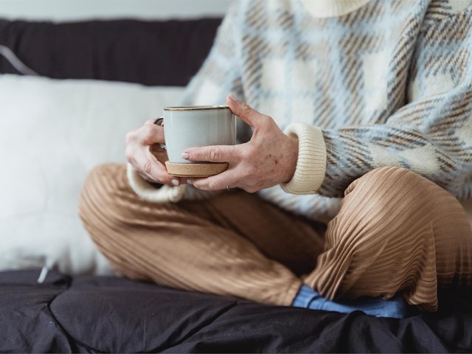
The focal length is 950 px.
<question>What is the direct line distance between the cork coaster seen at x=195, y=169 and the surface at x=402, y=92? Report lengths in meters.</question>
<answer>The Euclidean distance from the cork coaster seen at x=195, y=169 to the surface at x=402, y=92 measures 0.38 m.</answer>
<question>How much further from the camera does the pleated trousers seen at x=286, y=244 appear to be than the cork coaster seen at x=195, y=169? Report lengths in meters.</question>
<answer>The camera's distance to the pleated trousers seen at x=286, y=244 is greater than its distance to the cork coaster seen at x=195, y=169 by 0.31 m.</answer>
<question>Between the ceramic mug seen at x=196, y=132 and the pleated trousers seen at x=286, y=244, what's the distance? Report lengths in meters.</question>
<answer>Measured in 3D, the distance from the ceramic mug seen at x=196, y=132 to the pleated trousers seen at x=286, y=244 is 0.39 m.</answer>
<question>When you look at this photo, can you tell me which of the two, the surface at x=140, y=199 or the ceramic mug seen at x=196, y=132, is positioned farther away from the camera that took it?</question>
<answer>Of the surface at x=140, y=199 and the ceramic mug seen at x=196, y=132, the one with the larger depth is the surface at x=140, y=199.</answer>
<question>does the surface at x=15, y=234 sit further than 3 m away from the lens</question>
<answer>No</answer>
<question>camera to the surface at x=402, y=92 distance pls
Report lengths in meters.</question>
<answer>The surface at x=402, y=92 appears at a camera distance of 1.41 m.</answer>
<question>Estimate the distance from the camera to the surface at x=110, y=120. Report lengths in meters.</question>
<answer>Measured from the camera, the surface at x=110, y=120 is 1.67 m away.</answer>
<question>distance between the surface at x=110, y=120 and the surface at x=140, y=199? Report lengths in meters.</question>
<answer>The surface at x=110, y=120 and the surface at x=140, y=199 sit about 0.26 m from each other.</answer>
